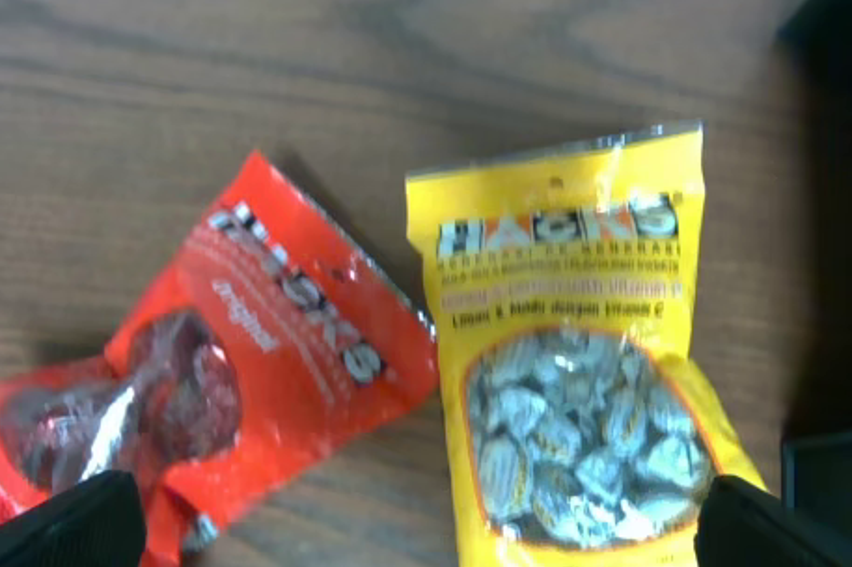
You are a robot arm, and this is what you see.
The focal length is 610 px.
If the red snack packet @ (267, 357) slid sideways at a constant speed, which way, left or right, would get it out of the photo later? Right
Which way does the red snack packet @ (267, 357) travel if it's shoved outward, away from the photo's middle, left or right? Left
